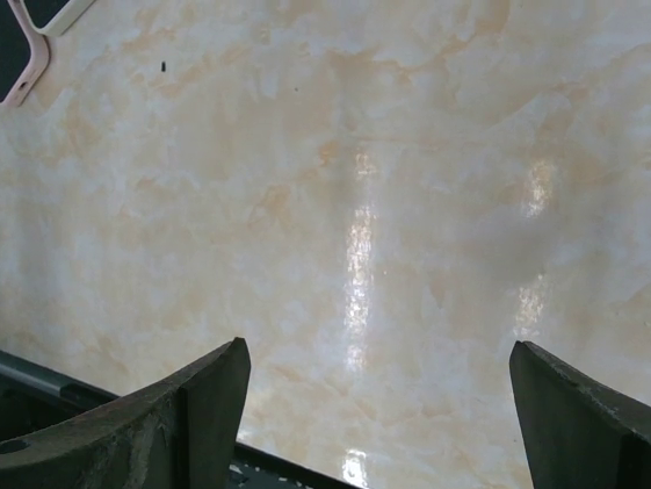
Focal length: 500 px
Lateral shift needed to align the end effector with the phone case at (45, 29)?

Around 242 mm to the left.

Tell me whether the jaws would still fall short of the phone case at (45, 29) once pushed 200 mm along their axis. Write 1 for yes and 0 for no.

1

